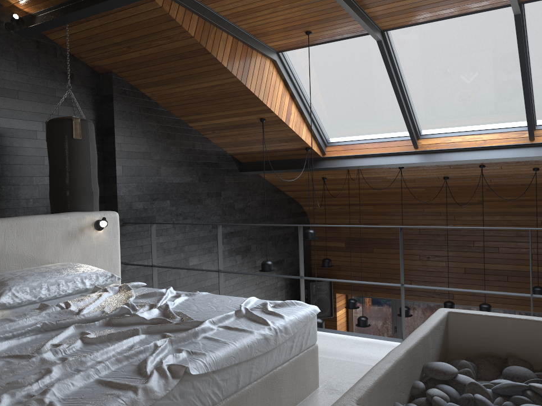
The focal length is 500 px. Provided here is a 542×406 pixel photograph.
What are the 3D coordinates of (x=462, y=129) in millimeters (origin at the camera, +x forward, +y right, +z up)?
(6055, 2343, 905)

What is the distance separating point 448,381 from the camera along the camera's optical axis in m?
2.09

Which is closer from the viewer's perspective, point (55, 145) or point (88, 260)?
point (88, 260)

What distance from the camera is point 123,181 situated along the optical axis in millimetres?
5726

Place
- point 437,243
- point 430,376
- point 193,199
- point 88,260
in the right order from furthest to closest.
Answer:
point 437,243
point 193,199
point 88,260
point 430,376

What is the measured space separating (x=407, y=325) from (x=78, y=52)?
709 cm

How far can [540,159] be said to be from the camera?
5.55 m

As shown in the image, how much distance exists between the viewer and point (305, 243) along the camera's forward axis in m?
9.41

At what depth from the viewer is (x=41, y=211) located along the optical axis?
5.06 meters

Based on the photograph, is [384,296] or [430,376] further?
[384,296]

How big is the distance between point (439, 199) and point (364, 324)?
2412 millimetres

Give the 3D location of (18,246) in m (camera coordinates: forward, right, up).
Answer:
(3.27, -1.66, -0.29)

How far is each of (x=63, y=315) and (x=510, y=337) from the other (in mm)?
2236

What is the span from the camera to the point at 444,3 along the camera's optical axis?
4589mm

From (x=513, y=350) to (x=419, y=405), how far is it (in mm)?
779

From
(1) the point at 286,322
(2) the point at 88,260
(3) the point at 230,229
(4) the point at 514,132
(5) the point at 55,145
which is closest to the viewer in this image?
(1) the point at 286,322

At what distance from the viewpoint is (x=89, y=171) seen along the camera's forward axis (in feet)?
15.0

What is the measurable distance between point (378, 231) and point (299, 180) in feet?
6.18

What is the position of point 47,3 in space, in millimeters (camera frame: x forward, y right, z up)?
(4589, -2065, 1843)

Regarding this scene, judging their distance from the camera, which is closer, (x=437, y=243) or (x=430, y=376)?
(x=430, y=376)

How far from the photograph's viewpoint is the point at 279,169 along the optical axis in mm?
7276

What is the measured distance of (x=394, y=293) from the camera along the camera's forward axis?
8.76 m

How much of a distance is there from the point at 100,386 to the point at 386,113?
17.6ft
